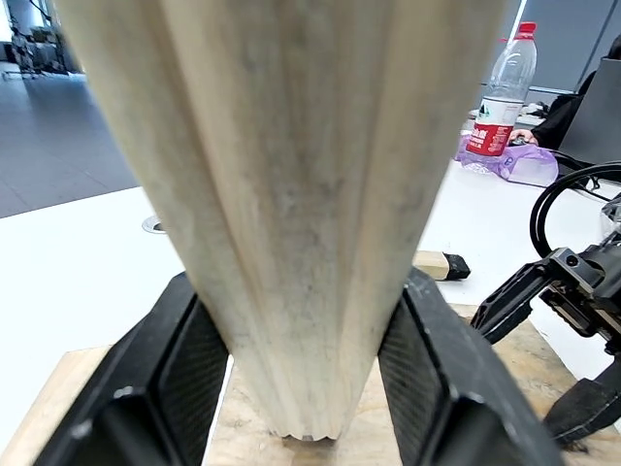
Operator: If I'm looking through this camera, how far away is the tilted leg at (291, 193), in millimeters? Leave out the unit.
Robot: 54
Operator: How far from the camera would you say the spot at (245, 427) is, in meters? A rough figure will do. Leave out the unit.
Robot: 0.13
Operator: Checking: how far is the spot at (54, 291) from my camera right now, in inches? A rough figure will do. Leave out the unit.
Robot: 10
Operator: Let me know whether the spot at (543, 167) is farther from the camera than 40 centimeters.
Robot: yep
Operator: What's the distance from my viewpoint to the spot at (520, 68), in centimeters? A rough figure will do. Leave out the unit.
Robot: 57
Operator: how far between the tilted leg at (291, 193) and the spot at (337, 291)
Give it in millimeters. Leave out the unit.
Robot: 22
